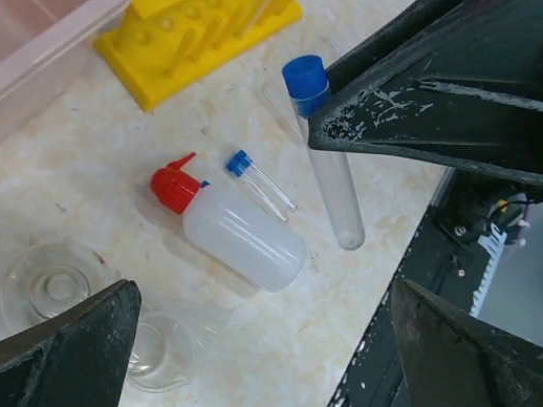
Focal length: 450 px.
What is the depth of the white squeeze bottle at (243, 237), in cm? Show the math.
Physical span ≈ 14.9 cm
Opposite edges: (158, 170), (293, 277)
Apparent span = √((293 − 158)² + (277 − 170)²) = 172 px
Distance from the camera = focal length × physical span / apparent span = 450 × 14.9 / 172 = 39.0 cm
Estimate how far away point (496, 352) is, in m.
0.09
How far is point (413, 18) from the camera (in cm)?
13.3
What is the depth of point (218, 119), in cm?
45.9
